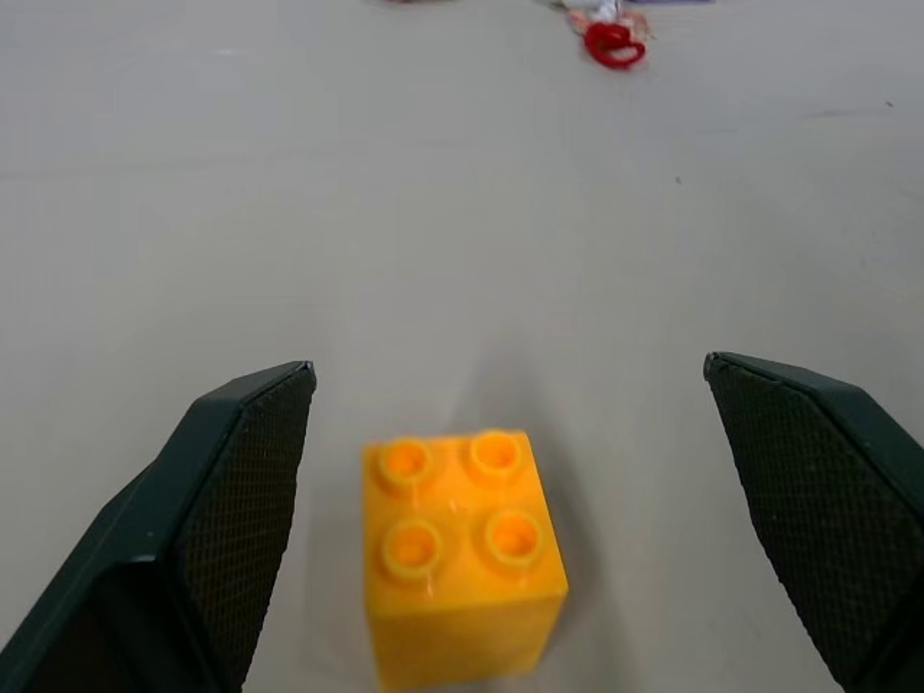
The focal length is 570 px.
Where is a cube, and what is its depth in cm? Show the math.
Position in the image: (459, 555)
Edge pixels: (364, 569), (558, 545)
Span in the image = √((558 − 364)² + (569 − 545)²) = 195 px
Real span ≈ 3.3 cm
Depth = focal length × real span ÷ span in the image = 570 × 3.3 ÷ 195 = 9.6 cm
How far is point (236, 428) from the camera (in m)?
0.070
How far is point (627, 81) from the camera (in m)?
0.347
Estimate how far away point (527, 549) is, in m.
0.099
